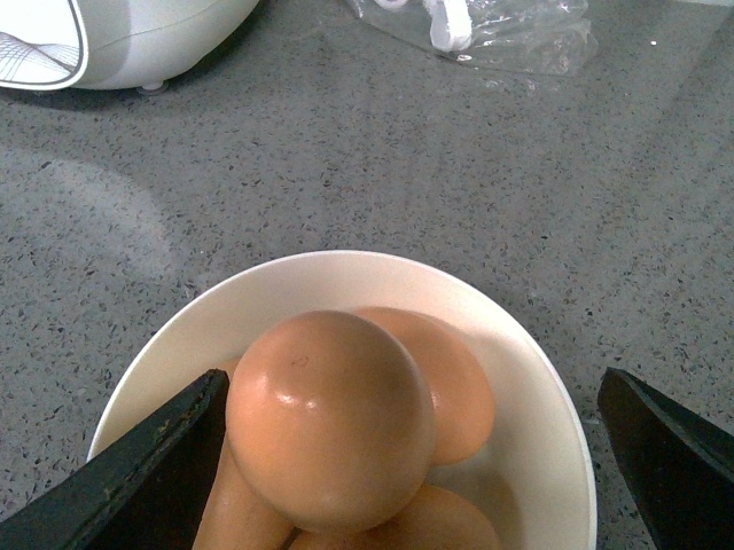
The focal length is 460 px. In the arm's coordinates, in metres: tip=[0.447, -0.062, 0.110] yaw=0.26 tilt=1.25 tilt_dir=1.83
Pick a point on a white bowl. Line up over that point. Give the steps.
White bowl: at (531, 476)
Where the gripper would land: (403, 383)
Offset right in the image ≈ 0.034 m
Offset up in the image ≈ -0.011 m
Image right, in the arm's axes = (cos(yaw), sin(yaw)) = (cos(0.26), sin(0.26)) = (0.966, 0.257)
Image up, in the arm's axes = (-sin(yaw), cos(yaw)) = (-0.257, 0.966)
Move = offset right × image right + offset up × image up = 0.034 × (0.966, 0.257) + (-0.011) × (-0.257, 0.966) = (0.036, -0.002) m
Target = tip + move = (0.447, -0.062) + (0.036, -0.002) = (0.483, -0.064) m
Length of the move = √(0.036² + (-0.002)²) = 0.036 m
Lined up before moving (within 0.02 m)? 0.036 ≥ 0.02, so no
